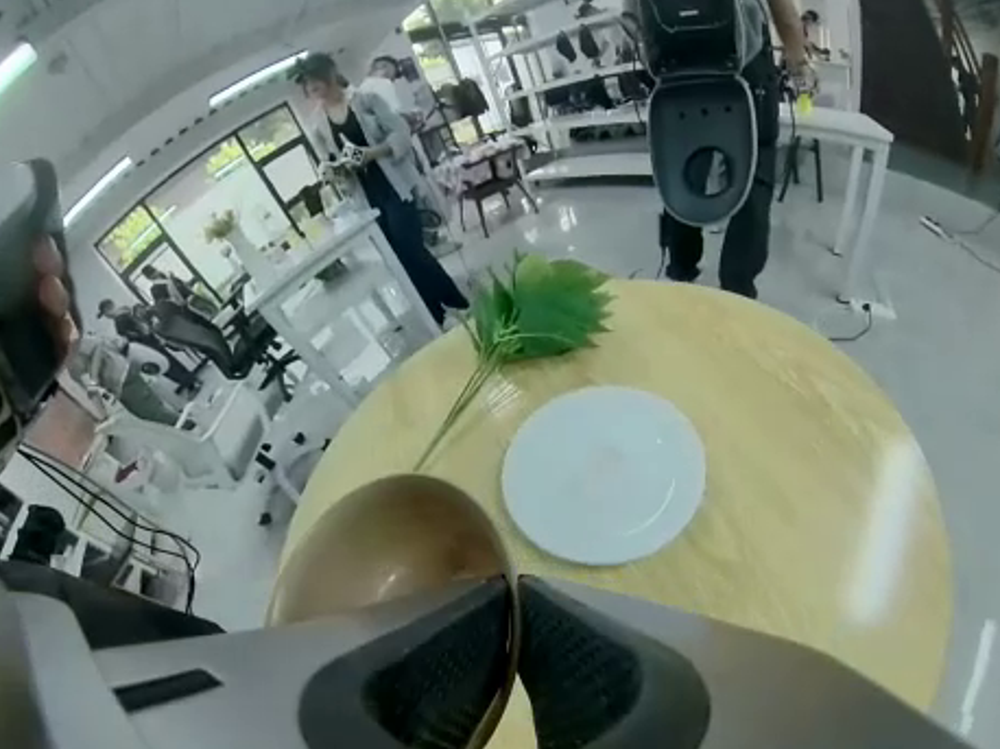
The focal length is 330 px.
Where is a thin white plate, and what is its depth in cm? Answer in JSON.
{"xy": [608, 466], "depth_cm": 23.6}
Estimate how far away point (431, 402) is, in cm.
35.7
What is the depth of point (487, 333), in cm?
33.0
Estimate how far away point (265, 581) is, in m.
1.240
